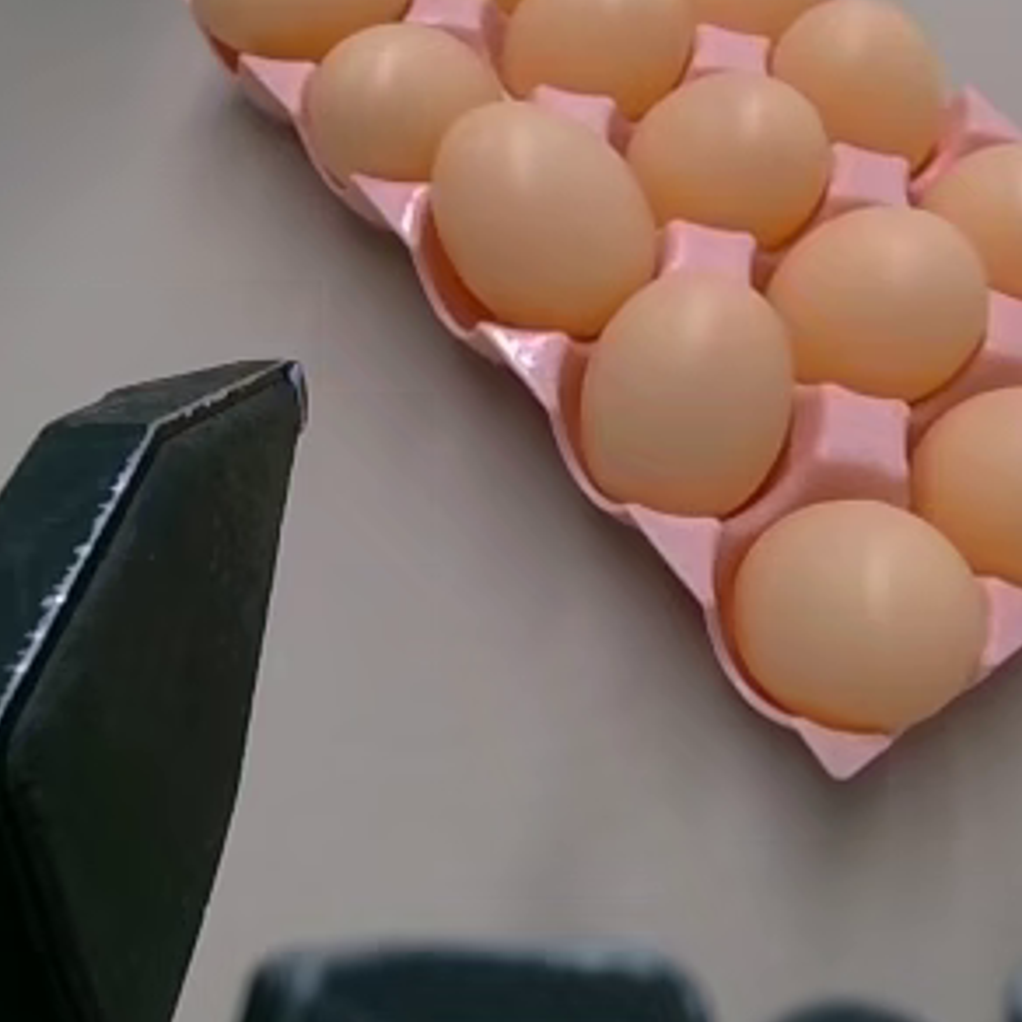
The real-world width of the egg near 855,614 is close to 43 mm.
The estimated depth of the egg near 855,614 from the camera is 224 mm.
